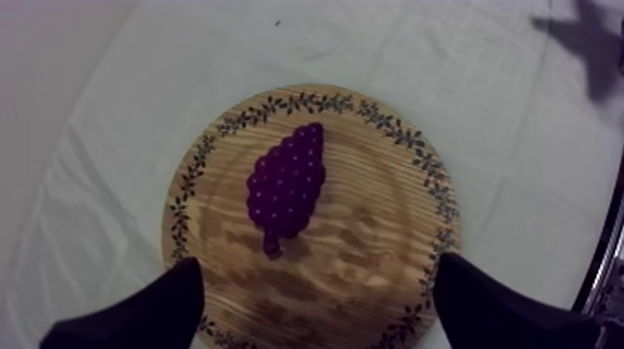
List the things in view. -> Toy grapes, round wooden plate, white cloth, dark gripper fingers, dark metallic object at the right edge
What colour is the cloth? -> The cloth is white.
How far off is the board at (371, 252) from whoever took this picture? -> About 14.0 in.
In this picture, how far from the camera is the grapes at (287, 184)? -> About 14.6 in.
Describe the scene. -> A bunch of purple toy grapes lies on a round wooden plate with a dark leafy border. The plate sits on a pale cloth, with two dark gripper fingers reaching in from the bottom. A dark object with a shiny edge is partly visible at the right, and a shadow falls on the cloth at the upper right.
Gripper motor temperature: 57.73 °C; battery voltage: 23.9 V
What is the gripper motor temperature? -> 57.73 °C
